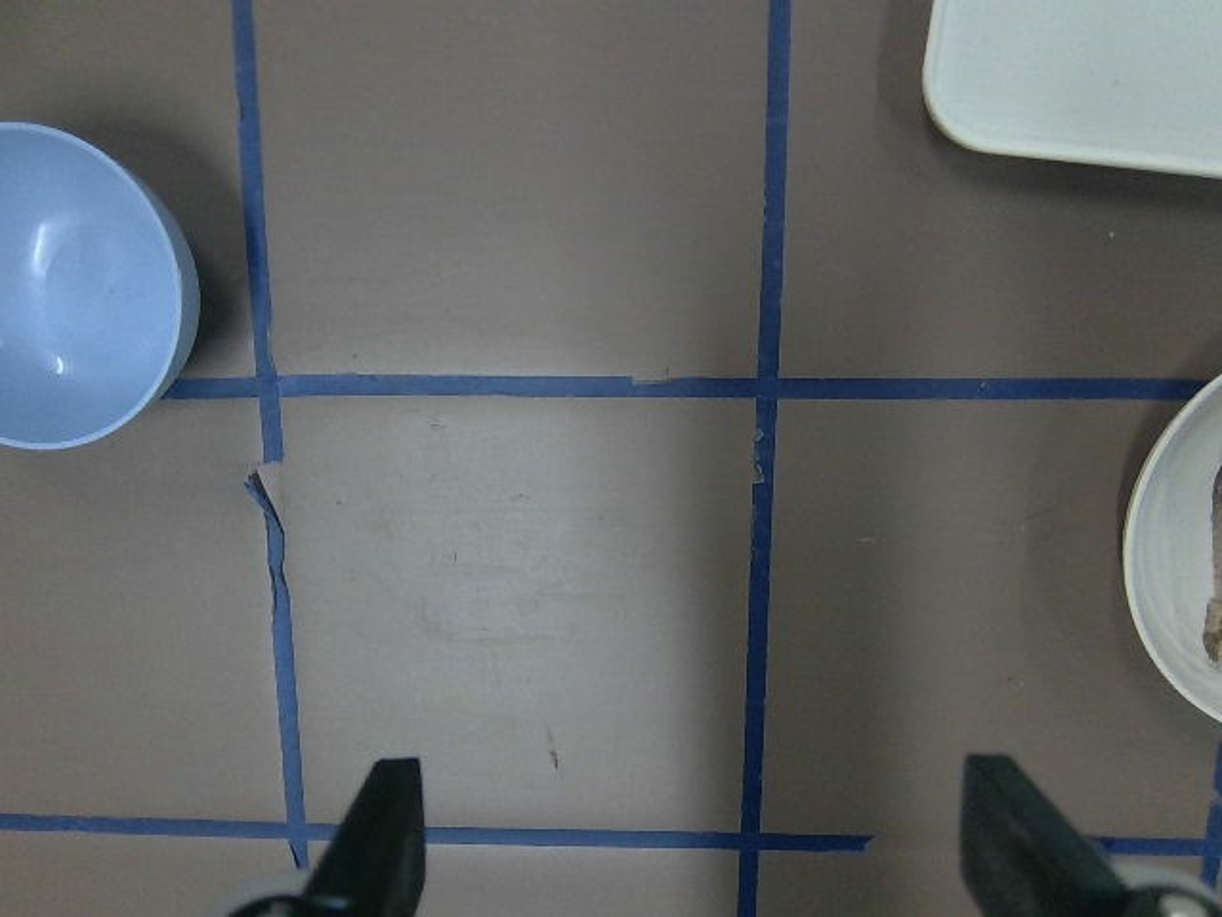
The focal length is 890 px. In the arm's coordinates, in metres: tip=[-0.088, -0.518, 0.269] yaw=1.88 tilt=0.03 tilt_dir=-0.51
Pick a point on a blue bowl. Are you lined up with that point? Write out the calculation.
Blue bowl: at (77, 285)
Spot straight below the gripper: (659, 502)
Gap right in the picture ≈ -0.273 m
Gap up in the picture ≈ 0.111 m
Picture right, in the arm's axes = (cos(yaw), sin(yaw)) = (cos(1.88), sin(1.88)) = (-0.304, 0.953)
Picture up, in the arm's axes = (-sin(yaw), cos(yaw)) = (-0.953, -0.304)
Move = gap right × picture right + gap up × picture up = -0.273 × (-0.304, 0.953) + 0.111 × (-0.953, -0.304) = (-0.023, -0.294) m
Goal = tip + move = (-0.088, -0.518) + (-0.023, -0.294) = (-0.111, -0.812) m
Distance to move = √((-0.023)² + (-0.294)²) = 0.295 m
Lined up (within 0.02 m)? 0.295 ≥ 0.02, so no
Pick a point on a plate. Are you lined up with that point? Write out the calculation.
Plate: at (1167, 574)
Spot straight below the gripper: (659, 502)
Gap right in the picture ≈ 0.242 m
Gap up in the picture ≈ -0.038 m
Picture right, in the arm's axes = (cos(yaw), sin(yaw)) = (cos(1.88), sin(1.88)) = (-0.304, 0.953)
Picture up, in the arm's axes = (-sin(yaw), cos(yaw)) = (-0.953, -0.304)
Move = gap right × picture right + gap up × picture up = 0.242 × (-0.304, 0.953) + (-0.038) × (-0.953, -0.304) = (-0.037, 0.242) m
Goal = tip + move = (-0.088, -0.518) + (-0.037, 0.242) = (-0.125, -0.276) m
Distance to move = √((-0.037)² + 0.242²) = 0.245 m
Lined up (within 0.02 m)? 0.245 ≥ 0.02, so no
